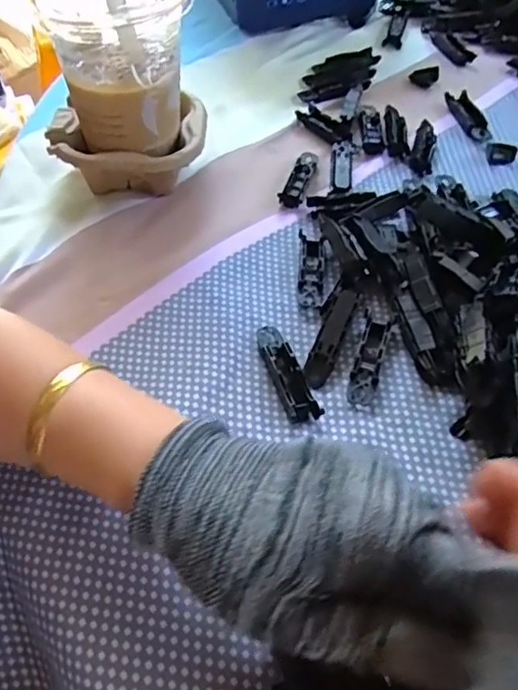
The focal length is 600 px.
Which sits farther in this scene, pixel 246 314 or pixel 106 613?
pixel 246 314

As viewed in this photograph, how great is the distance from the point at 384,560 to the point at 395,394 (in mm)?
165

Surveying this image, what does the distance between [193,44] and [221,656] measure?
1.807ft

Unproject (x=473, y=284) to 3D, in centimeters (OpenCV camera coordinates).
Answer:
(12.2, -3.5, 36.0)

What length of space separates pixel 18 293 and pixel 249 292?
143 mm

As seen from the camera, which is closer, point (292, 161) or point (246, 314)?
point (246, 314)

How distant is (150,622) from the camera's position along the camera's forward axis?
25.1 cm

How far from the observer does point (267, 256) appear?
39.6 centimetres

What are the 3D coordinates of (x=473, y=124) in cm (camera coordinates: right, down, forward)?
(17.2, -17.9, 50.5)

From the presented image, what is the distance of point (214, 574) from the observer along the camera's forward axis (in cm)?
18.8

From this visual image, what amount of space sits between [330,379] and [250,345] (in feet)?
0.161

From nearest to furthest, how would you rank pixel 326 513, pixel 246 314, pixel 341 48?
pixel 326 513, pixel 246 314, pixel 341 48

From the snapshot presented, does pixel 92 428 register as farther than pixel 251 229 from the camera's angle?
No

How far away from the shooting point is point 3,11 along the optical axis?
198.2 cm

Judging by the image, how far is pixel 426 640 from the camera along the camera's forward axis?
18.0 centimetres

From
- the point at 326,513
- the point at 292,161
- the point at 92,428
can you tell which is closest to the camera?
the point at 326,513

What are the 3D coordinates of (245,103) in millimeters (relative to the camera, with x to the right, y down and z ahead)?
(-12, -207, 515)

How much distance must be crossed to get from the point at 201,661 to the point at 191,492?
0.289ft

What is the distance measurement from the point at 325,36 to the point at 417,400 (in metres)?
0.440

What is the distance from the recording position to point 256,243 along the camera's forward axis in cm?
40.4

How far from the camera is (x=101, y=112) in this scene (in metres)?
0.382

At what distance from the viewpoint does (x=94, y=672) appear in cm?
23.9

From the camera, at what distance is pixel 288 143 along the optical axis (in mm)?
482
